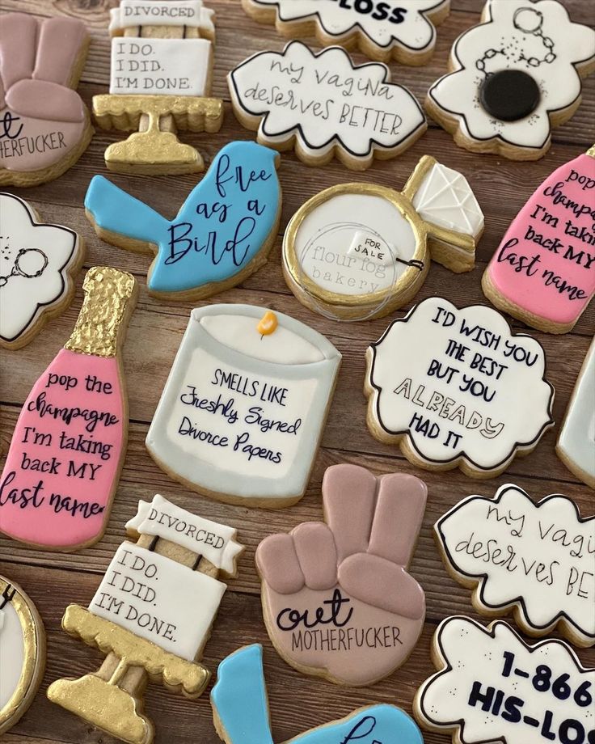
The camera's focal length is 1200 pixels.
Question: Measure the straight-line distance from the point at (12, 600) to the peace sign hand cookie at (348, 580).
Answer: 0.152 m

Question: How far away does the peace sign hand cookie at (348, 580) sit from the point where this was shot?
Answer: 0.542 m

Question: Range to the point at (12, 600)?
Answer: 0.542 m

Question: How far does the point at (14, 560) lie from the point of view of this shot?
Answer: 0.557 m

